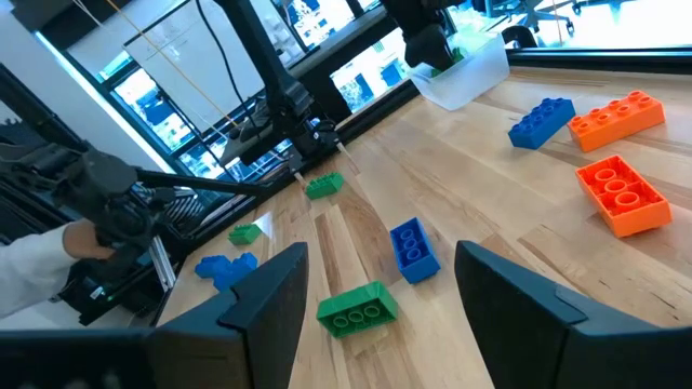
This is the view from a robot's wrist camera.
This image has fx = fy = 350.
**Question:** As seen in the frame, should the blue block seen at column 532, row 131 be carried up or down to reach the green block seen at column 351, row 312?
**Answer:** Down.

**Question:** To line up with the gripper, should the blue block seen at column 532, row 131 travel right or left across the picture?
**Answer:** Left.

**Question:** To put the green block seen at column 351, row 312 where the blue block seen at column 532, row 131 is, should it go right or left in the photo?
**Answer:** Right.

